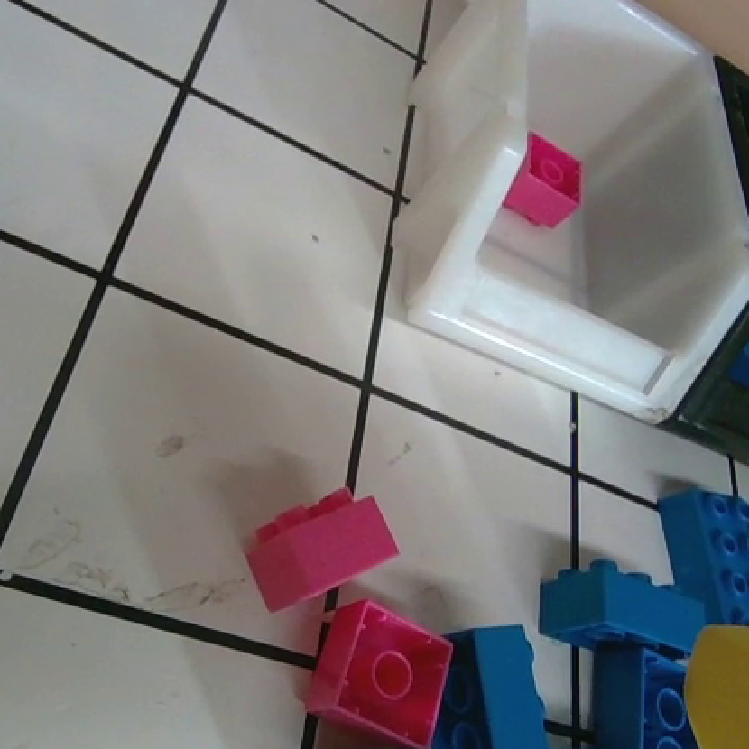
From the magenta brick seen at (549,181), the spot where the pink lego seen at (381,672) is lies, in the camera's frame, 88 mm left, 179 mm down and 127 mm back.
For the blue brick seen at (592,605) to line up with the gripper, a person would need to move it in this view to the left.
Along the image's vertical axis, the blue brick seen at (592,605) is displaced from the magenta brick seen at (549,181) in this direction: down.
